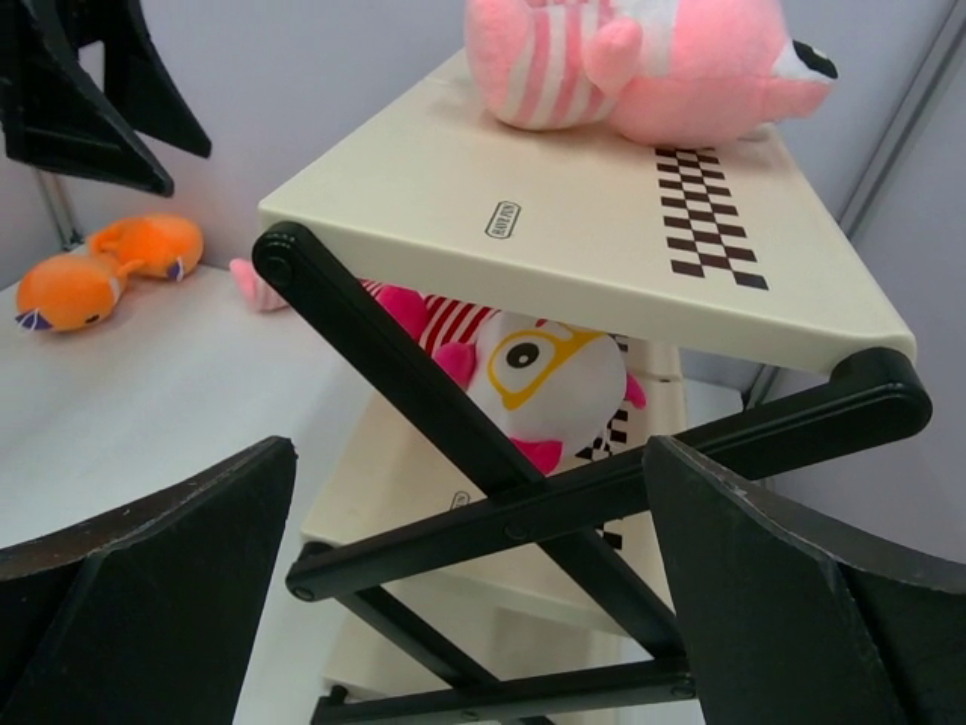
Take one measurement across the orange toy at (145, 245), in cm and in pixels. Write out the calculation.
True size ≈ 9.2 cm
Edges: (140, 275), (150, 217)
Size in pixels = √((150 - 140)² + (275 - 217)²) = 59 px
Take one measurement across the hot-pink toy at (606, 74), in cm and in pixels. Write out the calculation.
True size ≈ 18.2 cm
Edges: (473, 74), (836, 74)
Size in pixels = 836 - 473 = 363 px
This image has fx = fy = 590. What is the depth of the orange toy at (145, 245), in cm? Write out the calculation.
Distance = focal length · true size / size in pixels = 590 · 9.2 / 59 = 92.0 cm
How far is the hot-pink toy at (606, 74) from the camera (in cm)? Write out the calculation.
Distance = focal length · true size / size in pixels = 590 · 18.2 / 363 = 29.6 cm
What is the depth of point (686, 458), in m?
0.124
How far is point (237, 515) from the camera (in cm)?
11.4
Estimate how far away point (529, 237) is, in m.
0.230
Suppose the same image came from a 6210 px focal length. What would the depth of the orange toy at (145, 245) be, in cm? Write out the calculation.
Distance = focal length · true size / size in pixels = 6210 · 9.2 / 59 = 968.3 cm
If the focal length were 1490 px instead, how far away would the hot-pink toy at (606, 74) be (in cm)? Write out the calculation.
Distance = focal length · true size / size in pixels = 1490 · 18.2 / 363 = 74.7 cm
